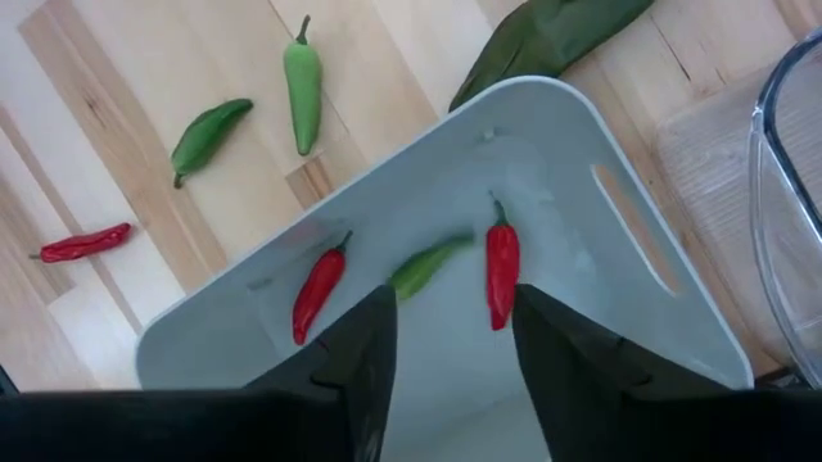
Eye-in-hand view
Input: Suppose the small red chili near <501, 238> and the green chili near <207, 134> swapped spots. In the image, which side of the small red chili near <501, 238> would the green chili near <207, 134> then be on: right or left?
Output: Right
Input: In standard image pixel coordinates, would the check x(the green chili near <207, 134>) < x(the small red chili near <501, 238>) pass?
Output: Yes
Input: In pixel coordinates with the origin at the top-left and y increasing downward, which has the smaller y value: the small red chili near <501, 238> or the green chili near <207, 134>?
Output: The green chili
